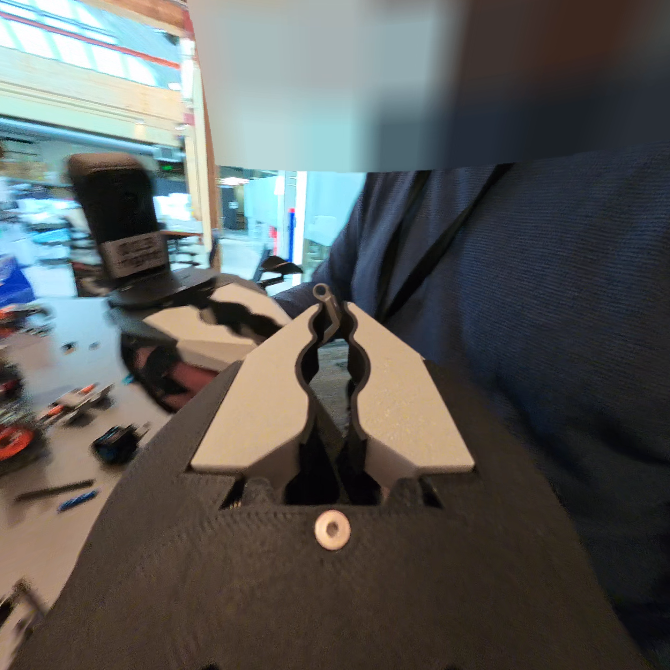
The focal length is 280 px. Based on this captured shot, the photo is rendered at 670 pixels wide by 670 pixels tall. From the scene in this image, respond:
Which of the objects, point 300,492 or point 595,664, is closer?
point 595,664

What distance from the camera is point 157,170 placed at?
486.9 cm

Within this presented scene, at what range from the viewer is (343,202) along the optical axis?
367.4 cm

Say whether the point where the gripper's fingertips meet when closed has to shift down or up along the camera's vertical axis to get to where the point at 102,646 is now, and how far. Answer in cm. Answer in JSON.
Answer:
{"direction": "down", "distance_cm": 5.7}

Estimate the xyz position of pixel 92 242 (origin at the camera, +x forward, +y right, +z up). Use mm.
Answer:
(187, -161, 62)

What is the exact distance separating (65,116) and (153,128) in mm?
1080

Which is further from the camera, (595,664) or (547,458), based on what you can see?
(547,458)

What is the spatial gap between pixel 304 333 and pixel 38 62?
21.351ft

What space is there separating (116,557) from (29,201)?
6020 millimetres

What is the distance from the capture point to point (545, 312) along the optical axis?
173 millimetres

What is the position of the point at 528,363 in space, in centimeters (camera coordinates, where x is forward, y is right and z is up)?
(18.3, 12.6, -1.8)

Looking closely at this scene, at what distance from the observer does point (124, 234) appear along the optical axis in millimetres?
193

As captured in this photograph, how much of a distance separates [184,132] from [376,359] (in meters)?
6.181

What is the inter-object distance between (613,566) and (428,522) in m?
0.253

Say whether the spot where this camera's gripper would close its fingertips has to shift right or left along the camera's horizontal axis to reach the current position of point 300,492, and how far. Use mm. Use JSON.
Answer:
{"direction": "left", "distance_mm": 29}

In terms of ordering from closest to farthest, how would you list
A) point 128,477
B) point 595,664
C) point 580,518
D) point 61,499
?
point 595,664, point 128,477, point 580,518, point 61,499

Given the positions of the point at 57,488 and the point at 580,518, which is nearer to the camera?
the point at 580,518

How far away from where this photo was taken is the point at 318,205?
3.993 meters

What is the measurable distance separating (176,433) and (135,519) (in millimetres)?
20

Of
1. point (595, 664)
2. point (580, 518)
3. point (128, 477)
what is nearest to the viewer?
point (595, 664)

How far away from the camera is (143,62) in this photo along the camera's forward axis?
159.31 inches

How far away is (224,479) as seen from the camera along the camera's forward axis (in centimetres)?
6.1

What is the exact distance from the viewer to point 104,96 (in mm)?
4157

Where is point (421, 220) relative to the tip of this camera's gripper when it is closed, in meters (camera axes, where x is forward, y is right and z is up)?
(0.096, 0.076, 0.085)

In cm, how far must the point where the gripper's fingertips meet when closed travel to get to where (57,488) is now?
27.8

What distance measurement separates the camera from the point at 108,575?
0.047 meters

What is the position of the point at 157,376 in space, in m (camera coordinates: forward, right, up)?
(0.188, -0.119, -0.027)
